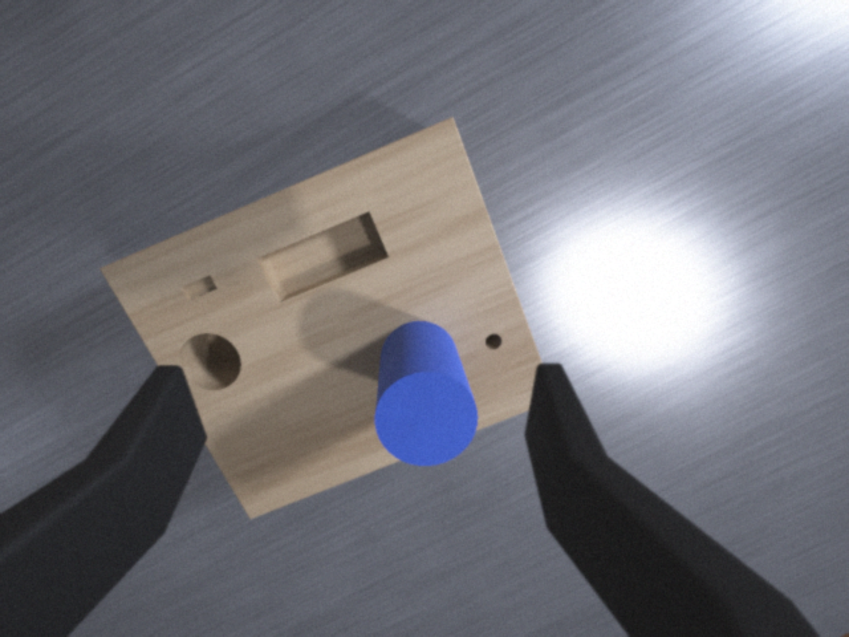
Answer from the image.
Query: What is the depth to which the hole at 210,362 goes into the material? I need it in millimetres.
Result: approximately 34mm
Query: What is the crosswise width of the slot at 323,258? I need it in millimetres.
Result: approximately 20mm
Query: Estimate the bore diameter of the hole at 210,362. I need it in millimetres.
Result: approximately 26mm
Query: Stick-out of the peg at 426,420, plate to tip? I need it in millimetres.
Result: approximately 58mm
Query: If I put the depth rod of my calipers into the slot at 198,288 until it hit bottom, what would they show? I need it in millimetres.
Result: approximately 3mm
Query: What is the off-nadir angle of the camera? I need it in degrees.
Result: approximately 16 deg
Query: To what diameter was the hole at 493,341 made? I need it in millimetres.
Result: approximately 7mm
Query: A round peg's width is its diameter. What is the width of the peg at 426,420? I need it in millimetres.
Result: approximately 33mm
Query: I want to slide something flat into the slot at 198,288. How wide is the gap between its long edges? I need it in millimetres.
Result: approximately 6mm
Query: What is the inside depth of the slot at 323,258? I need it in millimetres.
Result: approximately 15mm
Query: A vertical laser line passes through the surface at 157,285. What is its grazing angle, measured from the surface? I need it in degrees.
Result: approximately 90 deg
